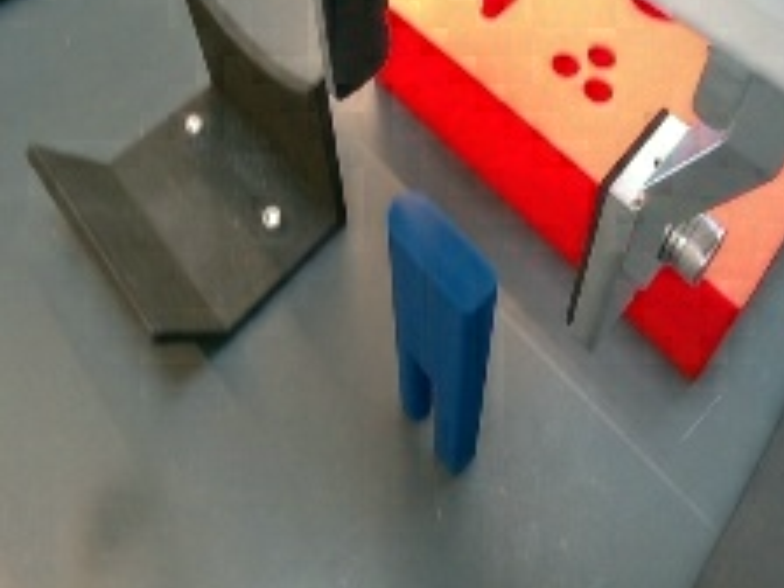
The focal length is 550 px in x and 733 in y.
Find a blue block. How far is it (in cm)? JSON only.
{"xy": [442, 292], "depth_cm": 16.0}
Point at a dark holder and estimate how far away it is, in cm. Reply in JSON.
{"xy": [197, 222], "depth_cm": 28.9}
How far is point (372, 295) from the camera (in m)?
0.28
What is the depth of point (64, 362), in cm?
26.1
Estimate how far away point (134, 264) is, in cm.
25.3
